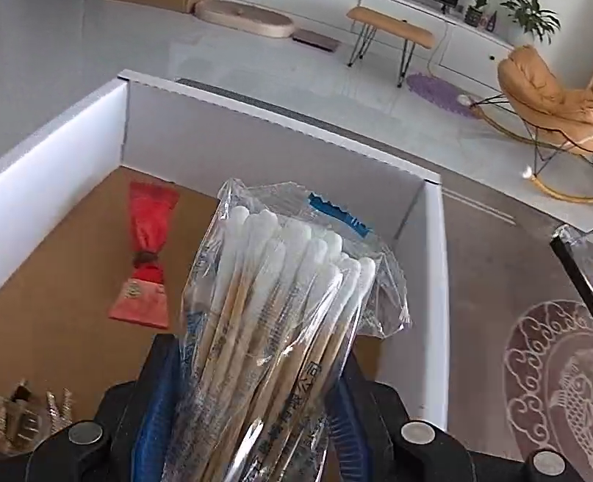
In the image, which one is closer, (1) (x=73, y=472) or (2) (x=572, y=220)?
(1) (x=73, y=472)

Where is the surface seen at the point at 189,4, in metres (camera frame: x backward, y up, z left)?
(-2.389, 1.410, 0.609)

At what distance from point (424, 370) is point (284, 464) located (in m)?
0.153

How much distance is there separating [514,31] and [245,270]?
304.3 cm

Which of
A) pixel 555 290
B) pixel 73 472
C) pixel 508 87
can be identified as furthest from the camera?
pixel 508 87

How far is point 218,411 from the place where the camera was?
9.5 cm

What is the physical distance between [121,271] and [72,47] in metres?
2.038

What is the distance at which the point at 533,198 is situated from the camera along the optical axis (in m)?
1.812

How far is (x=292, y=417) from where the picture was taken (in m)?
0.098

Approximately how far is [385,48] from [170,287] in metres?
2.475

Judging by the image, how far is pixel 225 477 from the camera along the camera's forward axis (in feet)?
0.306

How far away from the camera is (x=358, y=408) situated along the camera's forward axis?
8.5 centimetres

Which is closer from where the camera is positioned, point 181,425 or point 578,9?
point 181,425

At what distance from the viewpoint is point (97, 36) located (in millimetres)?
1992

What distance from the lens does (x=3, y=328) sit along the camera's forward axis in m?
0.262

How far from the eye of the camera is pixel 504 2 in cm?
234.1

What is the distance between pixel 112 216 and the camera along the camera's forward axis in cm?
37.1

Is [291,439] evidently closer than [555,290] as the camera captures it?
Yes

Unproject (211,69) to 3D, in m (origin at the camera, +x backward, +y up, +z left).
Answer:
(-1.954, 0.789, 0.379)

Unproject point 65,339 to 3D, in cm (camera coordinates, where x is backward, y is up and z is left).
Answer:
(-27.5, -6.8, 15.5)

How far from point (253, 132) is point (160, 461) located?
0.350 meters

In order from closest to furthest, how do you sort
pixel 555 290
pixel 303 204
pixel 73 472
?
pixel 73 472 → pixel 303 204 → pixel 555 290

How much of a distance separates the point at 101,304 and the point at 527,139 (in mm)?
2265
